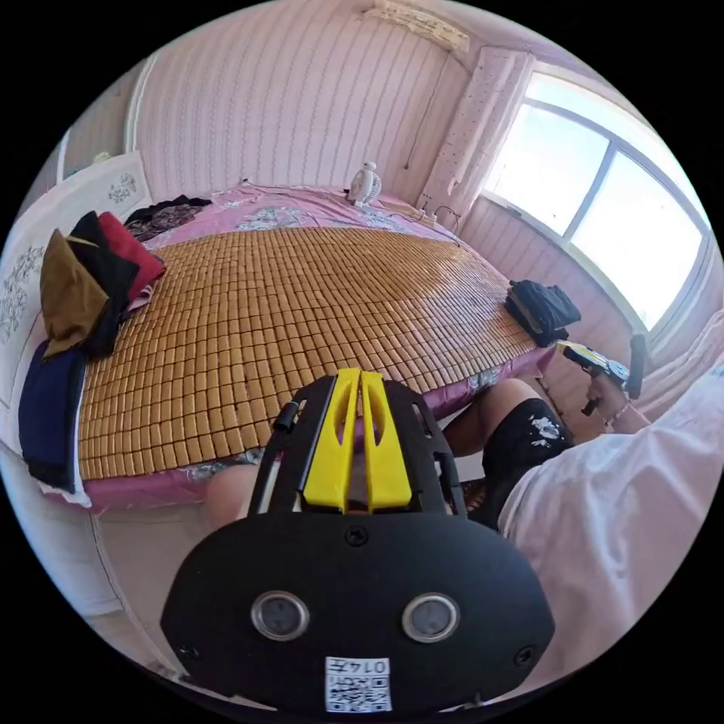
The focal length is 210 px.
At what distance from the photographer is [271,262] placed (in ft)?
2.011

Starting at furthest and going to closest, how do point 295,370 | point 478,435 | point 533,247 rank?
point 533,247 > point 478,435 > point 295,370

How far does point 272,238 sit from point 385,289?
0.520 meters

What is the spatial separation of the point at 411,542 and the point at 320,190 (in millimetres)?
2032

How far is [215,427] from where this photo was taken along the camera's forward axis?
0.301 meters

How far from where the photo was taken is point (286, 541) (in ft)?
0.141

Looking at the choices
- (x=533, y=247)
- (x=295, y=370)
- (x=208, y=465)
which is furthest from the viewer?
(x=533, y=247)

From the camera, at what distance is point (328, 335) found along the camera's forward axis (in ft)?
1.612

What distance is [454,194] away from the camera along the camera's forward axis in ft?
5.024

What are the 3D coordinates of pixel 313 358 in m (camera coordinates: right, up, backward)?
(-0.114, 0.023, -0.441)

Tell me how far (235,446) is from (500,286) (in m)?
1.367

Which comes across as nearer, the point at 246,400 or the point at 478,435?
the point at 246,400

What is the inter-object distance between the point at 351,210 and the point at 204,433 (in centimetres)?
142.9

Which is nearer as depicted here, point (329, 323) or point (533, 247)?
point (329, 323)

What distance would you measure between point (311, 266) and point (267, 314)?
0.277 meters

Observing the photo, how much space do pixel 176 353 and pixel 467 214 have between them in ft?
7.906

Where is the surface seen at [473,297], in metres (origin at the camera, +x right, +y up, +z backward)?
(0.463, 0.313, -0.822)

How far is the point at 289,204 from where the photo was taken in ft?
3.362

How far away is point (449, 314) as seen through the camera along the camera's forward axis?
2.256 ft

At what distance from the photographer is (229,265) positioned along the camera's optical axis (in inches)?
21.98

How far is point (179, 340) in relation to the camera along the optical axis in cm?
36.8

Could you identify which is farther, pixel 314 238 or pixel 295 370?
pixel 314 238

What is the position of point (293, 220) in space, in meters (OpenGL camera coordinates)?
(-0.371, 0.753, -0.880)
